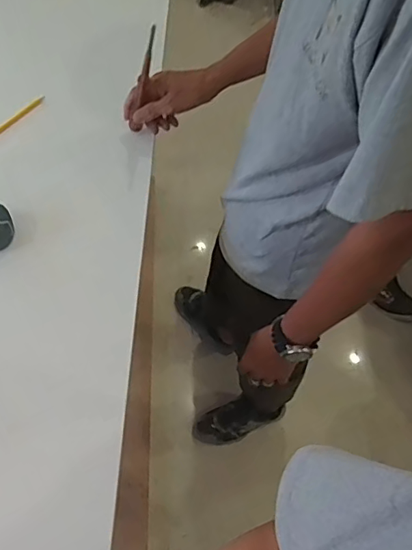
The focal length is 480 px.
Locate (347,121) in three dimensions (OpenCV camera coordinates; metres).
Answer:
(0.133, -0.141, 0.536)

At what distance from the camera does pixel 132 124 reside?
3.000 feet

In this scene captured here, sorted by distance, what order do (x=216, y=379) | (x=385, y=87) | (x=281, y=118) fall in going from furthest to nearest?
1. (x=216, y=379)
2. (x=281, y=118)
3. (x=385, y=87)

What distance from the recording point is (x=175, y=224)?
204.2 centimetres

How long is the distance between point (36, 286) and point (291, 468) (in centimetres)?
62.9

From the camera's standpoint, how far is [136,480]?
1.29 metres

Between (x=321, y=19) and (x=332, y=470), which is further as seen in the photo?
(x=321, y=19)

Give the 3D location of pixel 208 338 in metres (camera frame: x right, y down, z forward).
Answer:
(0.006, 0.221, 1.627)

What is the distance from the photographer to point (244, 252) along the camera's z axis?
0.83 metres

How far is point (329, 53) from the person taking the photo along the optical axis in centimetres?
51.3

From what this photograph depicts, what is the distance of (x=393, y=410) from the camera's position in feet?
5.18

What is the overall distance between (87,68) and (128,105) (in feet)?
0.88

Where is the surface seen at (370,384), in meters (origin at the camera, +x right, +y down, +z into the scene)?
(0.527, 0.369, 1.620)

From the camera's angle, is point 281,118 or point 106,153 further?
point 106,153

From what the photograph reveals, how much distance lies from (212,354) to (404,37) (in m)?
1.29

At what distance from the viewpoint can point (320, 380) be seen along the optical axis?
1.62m

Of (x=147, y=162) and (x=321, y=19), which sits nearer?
(x=321, y=19)

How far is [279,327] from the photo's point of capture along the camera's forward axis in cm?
73.4

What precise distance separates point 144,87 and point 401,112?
1.745 ft

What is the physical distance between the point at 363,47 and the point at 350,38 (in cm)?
1.4

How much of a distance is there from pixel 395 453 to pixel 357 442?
10.7 centimetres

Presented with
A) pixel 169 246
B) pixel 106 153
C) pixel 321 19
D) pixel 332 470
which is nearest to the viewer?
pixel 332 470

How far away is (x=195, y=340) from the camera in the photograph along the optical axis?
1.70m
